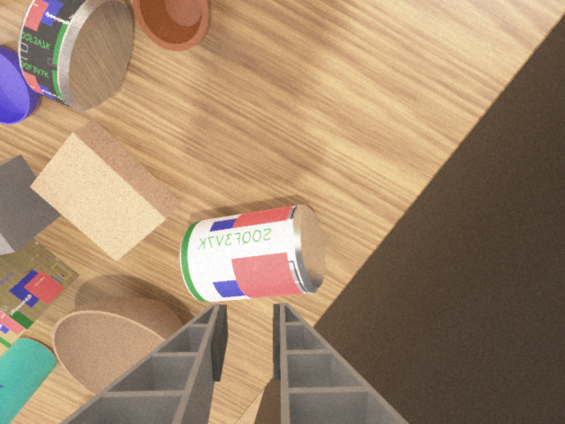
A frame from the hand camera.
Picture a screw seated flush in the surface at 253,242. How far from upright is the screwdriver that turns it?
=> 50 deg.
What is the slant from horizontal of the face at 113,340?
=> 48 deg.
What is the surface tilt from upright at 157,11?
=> 24 deg.
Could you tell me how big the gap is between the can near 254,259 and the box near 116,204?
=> 2.2 cm.
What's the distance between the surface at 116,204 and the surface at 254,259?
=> 14.6 cm.
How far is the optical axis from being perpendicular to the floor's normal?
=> 55 deg.
